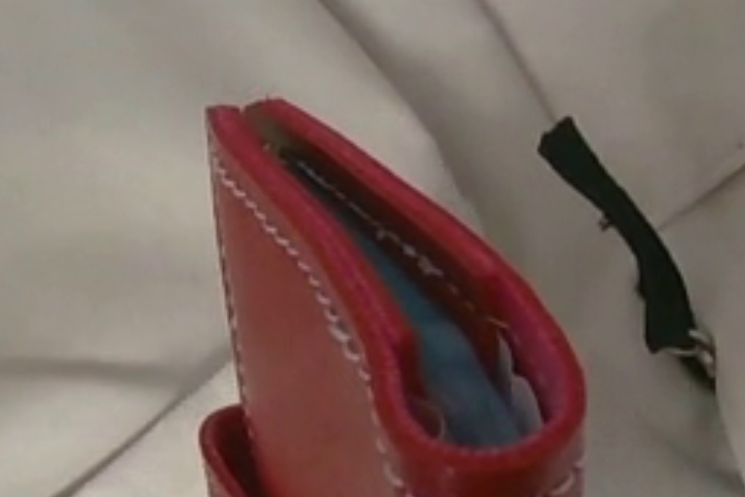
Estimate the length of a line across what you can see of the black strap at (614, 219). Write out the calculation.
Physical span ≈ 5.9 cm
Endpoints: (561, 123), (707, 387)
Span in pixels = sqrt((707 - 561)^2 + (387 - 123)^2) = 302 px
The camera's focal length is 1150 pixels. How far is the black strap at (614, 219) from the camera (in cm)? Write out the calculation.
Depth = focal length * physical span / span in pixels = 1150 * 5.9 / 302 = 22.5 cm
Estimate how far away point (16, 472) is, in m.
0.257
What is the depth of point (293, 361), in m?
0.103
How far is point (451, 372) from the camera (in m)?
0.078
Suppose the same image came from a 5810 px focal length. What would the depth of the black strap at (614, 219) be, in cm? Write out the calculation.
Depth = focal length * physical span / span in pixels = 5810 * 5.9 / 302 = 113.5 cm
